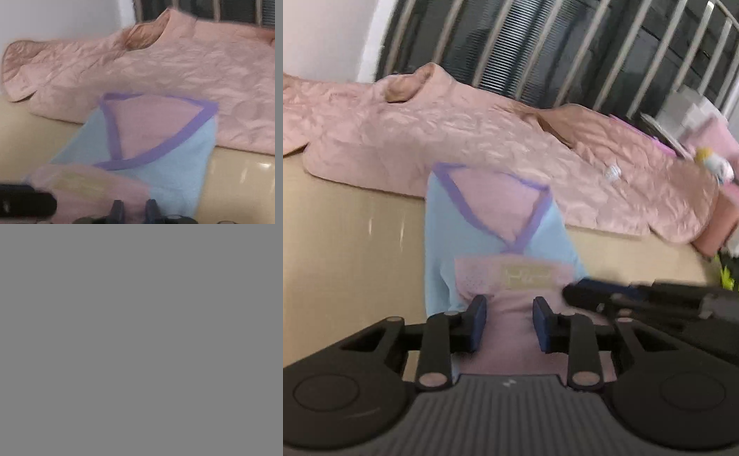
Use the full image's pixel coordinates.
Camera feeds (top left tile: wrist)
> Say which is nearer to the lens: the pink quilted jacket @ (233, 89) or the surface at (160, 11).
The pink quilted jacket @ (233, 89).
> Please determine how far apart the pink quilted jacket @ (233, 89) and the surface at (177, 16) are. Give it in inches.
Roughly 16.4 in.
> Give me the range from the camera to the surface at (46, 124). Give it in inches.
Roughly 12.9 in.
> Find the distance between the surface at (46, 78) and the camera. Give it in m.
Roughly 0.513 m.
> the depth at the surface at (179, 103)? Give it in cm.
Roughly 31.8 cm.
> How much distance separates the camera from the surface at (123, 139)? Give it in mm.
Roughly 266 mm.
